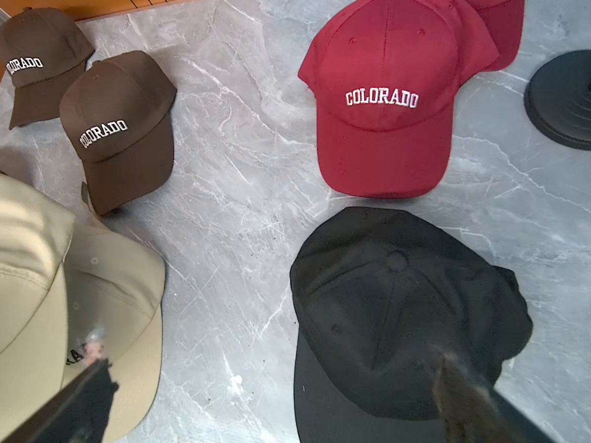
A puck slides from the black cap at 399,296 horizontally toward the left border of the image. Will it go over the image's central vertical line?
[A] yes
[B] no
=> [A] yes
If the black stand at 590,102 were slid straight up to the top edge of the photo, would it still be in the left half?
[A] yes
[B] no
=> [B] no
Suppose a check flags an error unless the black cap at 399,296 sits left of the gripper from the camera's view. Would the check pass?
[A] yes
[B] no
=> [B] no
